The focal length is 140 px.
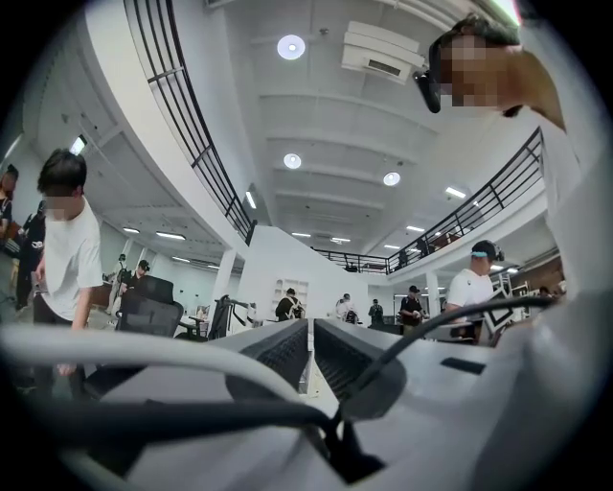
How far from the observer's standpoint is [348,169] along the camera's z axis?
5237 mm

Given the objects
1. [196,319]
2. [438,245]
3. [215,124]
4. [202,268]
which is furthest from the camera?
[202,268]

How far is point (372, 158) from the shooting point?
4.655m

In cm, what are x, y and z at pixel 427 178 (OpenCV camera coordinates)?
(486.6, -268.8, 453.2)

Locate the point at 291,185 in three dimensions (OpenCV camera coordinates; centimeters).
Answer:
(-71.1, -269.5, 621.2)

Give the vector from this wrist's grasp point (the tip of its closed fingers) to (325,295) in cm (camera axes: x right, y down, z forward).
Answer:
(52.8, 147.9, 408.3)

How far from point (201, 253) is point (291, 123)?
6004mm

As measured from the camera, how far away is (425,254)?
4322 millimetres

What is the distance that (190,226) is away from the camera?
328.8 cm

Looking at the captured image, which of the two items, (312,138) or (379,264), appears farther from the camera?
(379,264)

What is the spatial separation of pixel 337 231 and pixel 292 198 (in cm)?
332.2

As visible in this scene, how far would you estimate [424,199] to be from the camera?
5293 millimetres

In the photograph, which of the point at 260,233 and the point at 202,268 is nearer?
the point at 260,233

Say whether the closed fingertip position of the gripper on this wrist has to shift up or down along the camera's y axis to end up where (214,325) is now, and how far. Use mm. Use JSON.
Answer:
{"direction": "down", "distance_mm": 1049}

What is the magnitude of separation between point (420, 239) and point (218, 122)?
23.806 feet

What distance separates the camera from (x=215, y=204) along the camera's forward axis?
2.690m

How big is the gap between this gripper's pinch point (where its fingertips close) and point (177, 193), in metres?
2.735

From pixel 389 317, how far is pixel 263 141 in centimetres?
880.2

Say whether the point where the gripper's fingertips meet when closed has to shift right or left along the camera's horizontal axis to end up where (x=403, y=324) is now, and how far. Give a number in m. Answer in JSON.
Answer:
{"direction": "right", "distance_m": 2.270}

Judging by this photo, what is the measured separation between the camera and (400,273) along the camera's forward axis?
5.251 m

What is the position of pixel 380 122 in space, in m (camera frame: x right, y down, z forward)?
(2.329, -3.911, 3.461)

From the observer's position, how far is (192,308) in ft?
17.100

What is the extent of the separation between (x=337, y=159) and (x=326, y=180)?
1.049 metres

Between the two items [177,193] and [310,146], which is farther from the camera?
[310,146]

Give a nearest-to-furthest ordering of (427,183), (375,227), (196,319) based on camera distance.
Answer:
(196,319) < (427,183) < (375,227)

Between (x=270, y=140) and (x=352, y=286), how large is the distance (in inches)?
231.12

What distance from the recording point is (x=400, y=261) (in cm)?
574.9
